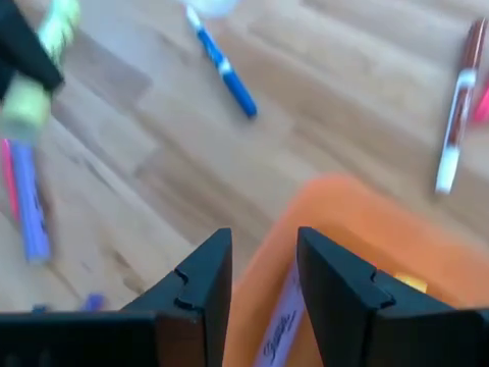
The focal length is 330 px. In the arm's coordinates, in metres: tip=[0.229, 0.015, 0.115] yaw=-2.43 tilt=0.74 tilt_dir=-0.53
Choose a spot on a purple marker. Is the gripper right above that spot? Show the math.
Purple marker: at (32, 217)
Spot straight below the gripper: (305, 268)
Offset right in the image ≈ -0.222 m
Offset up in the image ≈ 0.043 m
Image right, in the arm's axes = (cos(yaw), sin(yaw)) = (cos(-2.43), sin(-2.43)) = (-0.757, -0.653)
Image up, in the arm's axes = (-sin(yaw), cos(yaw)) = (0.653, -0.757)
Move = offset right * image right + offset up * image up = -0.222 * (-0.757, -0.653) + 0.043 * (0.653, -0.757) = (0.196, 0.112) m
New position = tip + move = (0.229, 0.015) + (0.196, 0.112) = (0.425, 0.127) m
Length of the move = sqrt(0.196^2 + 0.112^2) = 0.226 m
Lined up (within 0.02 m)? 0.226 >= 0.02, so no
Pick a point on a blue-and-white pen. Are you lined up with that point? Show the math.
Blue-and-white pen: at (222, 64)
Spot straight below the gripper: (305, 268)
Offset right in the image ≈ -0.059 m
Offset up in the image ≈ 0.172 m
Image right, in the arm's axes = (cos(yaw), sin(yaw)) = (cos(-2.43), sin(-2.43)) = (-0.757, -0.653)
Image up, in the arm's axes = (-sin(yaw), cos(yaw)) = (0.653, -0.757)
Move = offset right * image right + offset up * image up = -0.059 * (-0.757, -0.653) + 0.172 * (0.653, -0.757) = (0.157, -0.092) m
New position = tip + move = (0.229, 0.015) + (0.157, -0.092) = (0.386, -0.077) m
Length of the move = sqrt(0.157^2 + (-0.092)^2) = 0.182 m
Lined up (within 0.02 m)? 0.182 >= 0.02, so no
